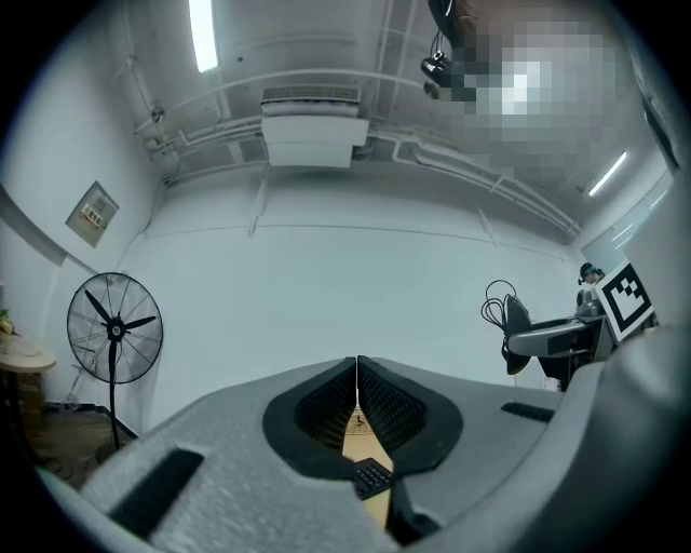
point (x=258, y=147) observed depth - 1.5 m
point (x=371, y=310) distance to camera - 1.1 m
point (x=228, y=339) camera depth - 0.9 m
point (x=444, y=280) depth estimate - 1.3 m
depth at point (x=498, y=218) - 1.8 m
